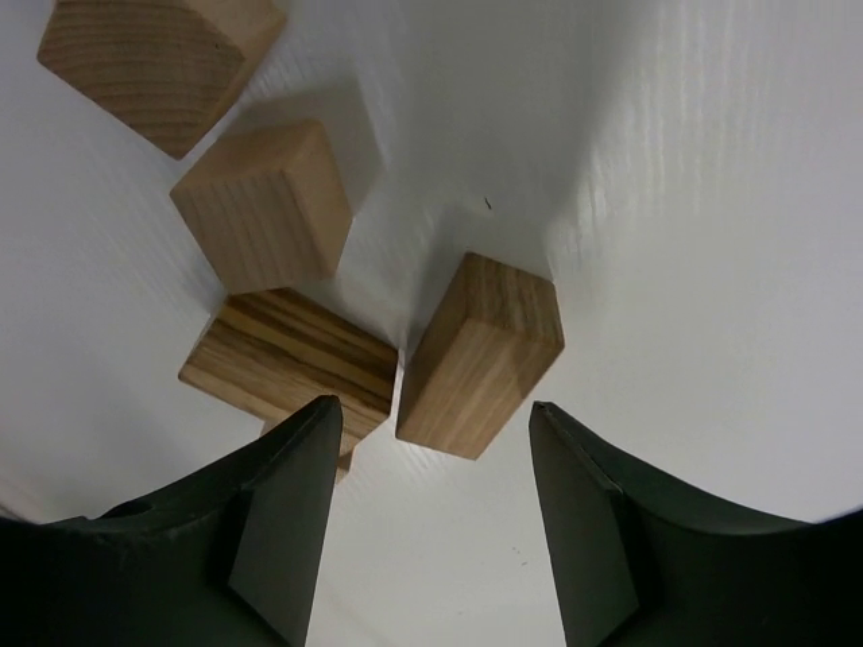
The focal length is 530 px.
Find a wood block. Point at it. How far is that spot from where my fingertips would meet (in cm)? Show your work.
Where the fingertips would meet: at (431, 407), depth ~ 14.9 cm
Wood block: at (492, 340), depth ~ 14.2 cm
Ahead = object depth - fingertip depth = 14.2 - 14.9 = -0.7 cm
Right of the fingertips ~ 1.7 cm
Down from the fingertips ~ -1.9 cm
Distance = sqrt(ahead**2 + right**2 + down**2) = sqrt((-0.7)**2 + 1.7**2 + (-1.9)**2) = 2.6 cm
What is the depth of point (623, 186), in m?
0.142
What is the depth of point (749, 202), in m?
0.144
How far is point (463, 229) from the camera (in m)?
0.153
